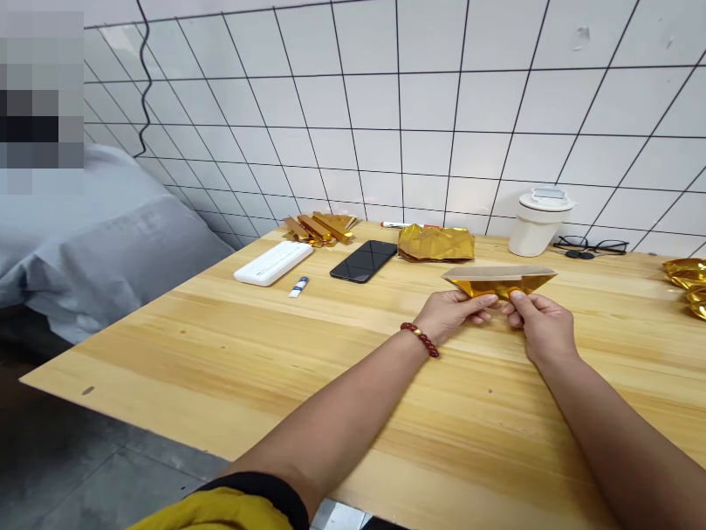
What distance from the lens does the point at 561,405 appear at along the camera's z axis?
246mm

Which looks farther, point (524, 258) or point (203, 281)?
point (203, 281)

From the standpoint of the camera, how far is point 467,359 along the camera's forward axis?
1.061 ft

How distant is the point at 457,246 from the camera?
0.54 m

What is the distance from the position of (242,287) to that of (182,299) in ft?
0.31

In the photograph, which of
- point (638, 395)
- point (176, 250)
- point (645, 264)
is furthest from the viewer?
point (176, 250)

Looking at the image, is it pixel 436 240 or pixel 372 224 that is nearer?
pixel 436 240

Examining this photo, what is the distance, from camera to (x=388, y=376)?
0.28m

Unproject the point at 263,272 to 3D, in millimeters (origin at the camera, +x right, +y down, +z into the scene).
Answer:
(-149, 20, 523)

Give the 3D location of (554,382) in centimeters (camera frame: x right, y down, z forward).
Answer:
(21.9, 17.1, 25.6)

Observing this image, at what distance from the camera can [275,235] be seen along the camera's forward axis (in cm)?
70.3

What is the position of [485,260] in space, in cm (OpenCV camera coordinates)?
(26.4, -1.2, 50.8)

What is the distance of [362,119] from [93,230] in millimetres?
541

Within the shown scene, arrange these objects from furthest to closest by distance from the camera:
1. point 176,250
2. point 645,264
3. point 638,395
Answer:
point 176,250
point 645,264
point 638,395

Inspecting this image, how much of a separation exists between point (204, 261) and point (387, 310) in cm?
54.1

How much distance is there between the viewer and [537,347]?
27.8cm

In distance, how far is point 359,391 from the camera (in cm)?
26.5

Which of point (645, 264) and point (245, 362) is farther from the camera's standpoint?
point (645, 264)

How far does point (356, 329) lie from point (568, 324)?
0.896 ft

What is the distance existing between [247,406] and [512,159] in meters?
0.63

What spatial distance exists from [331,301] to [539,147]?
1.622ft

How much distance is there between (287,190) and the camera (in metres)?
0.76

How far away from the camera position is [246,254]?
0.64m
